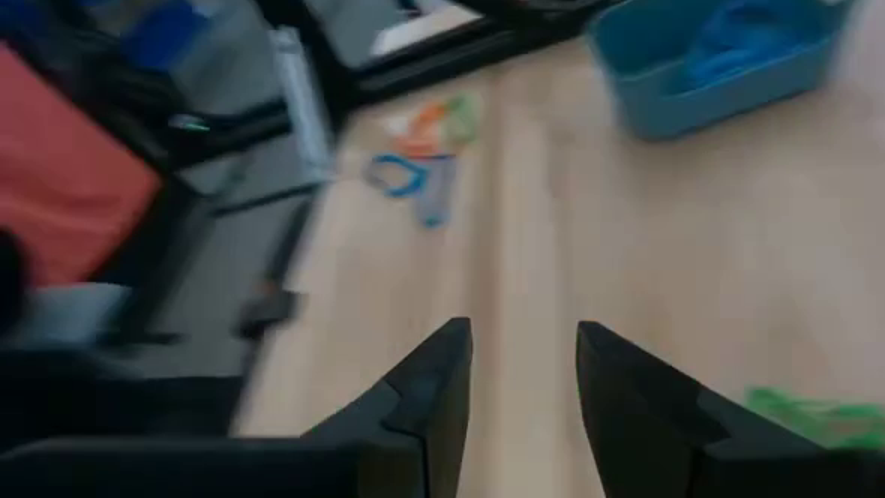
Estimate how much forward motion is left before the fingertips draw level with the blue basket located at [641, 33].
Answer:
12.0 inches
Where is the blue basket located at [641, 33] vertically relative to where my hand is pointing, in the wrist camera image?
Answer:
up 3.3 inches
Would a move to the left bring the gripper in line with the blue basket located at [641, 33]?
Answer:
no
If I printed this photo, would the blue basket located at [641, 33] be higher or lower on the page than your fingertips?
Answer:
higher
